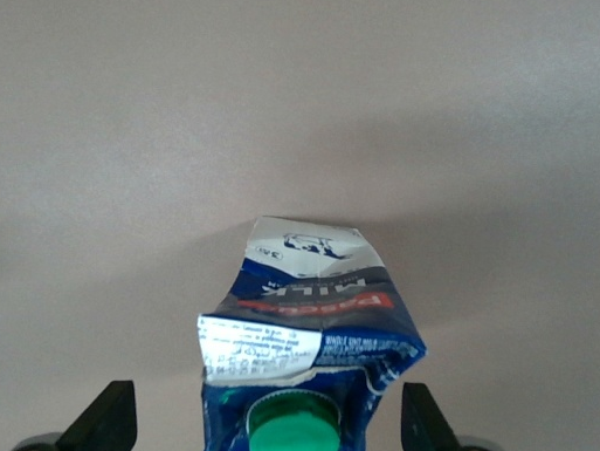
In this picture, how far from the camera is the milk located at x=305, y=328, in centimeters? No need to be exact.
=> I'd say 13 centimeters.
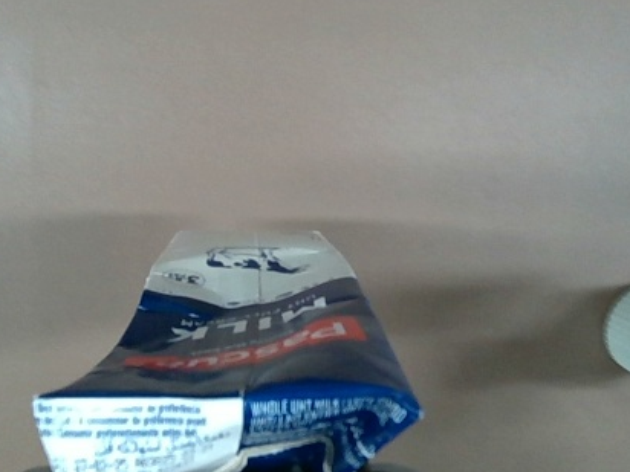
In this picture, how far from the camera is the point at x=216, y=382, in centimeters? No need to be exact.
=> I'd say 11 centimeters.
